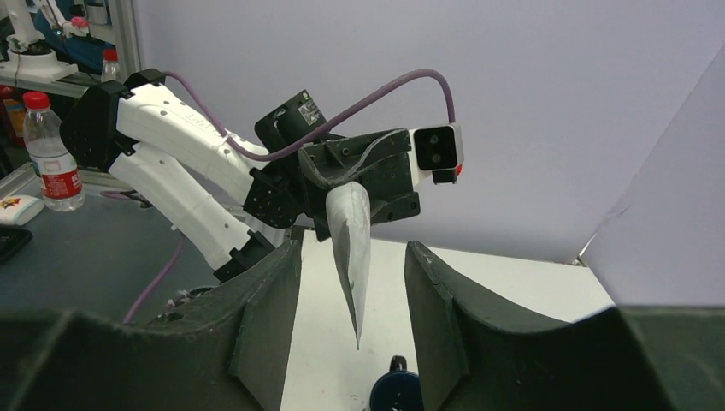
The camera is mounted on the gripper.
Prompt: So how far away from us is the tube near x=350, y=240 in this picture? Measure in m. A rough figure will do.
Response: 0.18 m

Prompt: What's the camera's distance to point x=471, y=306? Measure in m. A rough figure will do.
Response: 0.08 m

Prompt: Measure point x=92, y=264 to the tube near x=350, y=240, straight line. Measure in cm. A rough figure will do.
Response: 65 cm

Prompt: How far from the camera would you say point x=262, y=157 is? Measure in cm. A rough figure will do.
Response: 42 cm

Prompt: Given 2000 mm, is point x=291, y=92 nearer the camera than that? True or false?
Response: true

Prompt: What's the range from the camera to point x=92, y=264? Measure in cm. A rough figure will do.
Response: 64 cm

